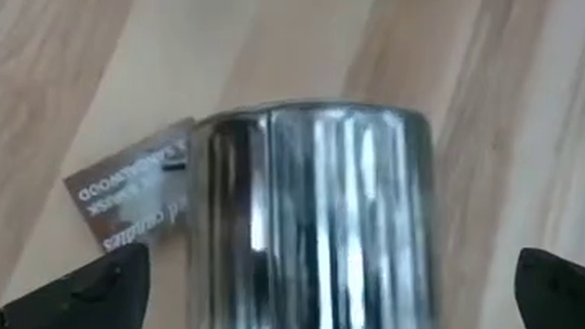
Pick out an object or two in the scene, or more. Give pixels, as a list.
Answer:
- silvery jar [318,289]

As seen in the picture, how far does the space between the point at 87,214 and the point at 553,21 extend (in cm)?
20.9

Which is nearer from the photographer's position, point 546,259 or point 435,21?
point 546,259

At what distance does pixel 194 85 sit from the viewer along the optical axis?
0.680 ft

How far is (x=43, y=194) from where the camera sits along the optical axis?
19.2cm

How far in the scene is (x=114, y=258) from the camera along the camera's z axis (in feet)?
0.32

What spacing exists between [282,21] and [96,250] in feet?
0.38

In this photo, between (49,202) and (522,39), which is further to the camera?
(522,39)

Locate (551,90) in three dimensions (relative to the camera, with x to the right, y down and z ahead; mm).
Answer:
(110, -31, 227)

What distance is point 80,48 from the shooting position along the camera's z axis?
20.4cm

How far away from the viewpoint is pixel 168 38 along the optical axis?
210 mm

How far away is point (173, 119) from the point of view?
20.4 centimetres

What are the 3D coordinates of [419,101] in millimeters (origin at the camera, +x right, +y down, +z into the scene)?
(52, -26, 218)

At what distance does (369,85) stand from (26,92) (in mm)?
133

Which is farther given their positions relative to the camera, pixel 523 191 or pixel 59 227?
pixel 523 191

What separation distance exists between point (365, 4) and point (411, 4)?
2.0cm

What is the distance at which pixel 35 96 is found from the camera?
7.81 inches

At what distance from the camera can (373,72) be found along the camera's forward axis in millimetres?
218
